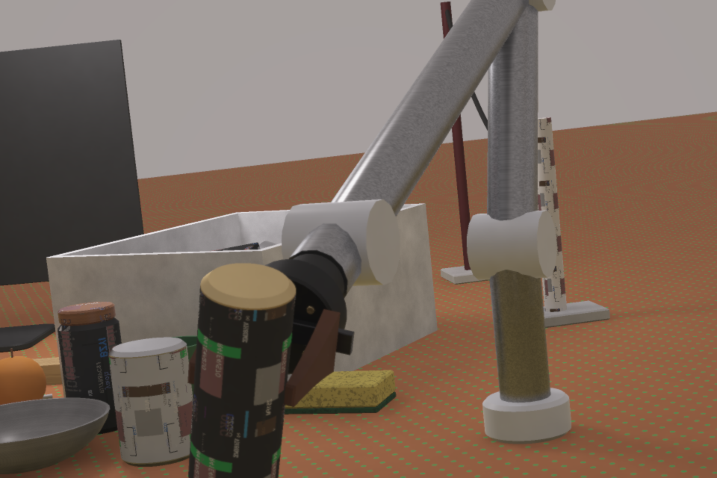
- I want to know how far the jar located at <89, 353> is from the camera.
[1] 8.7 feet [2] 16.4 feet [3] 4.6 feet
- 3
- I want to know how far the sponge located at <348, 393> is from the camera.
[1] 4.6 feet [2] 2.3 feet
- 1
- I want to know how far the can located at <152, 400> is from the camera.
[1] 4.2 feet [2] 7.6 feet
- 1
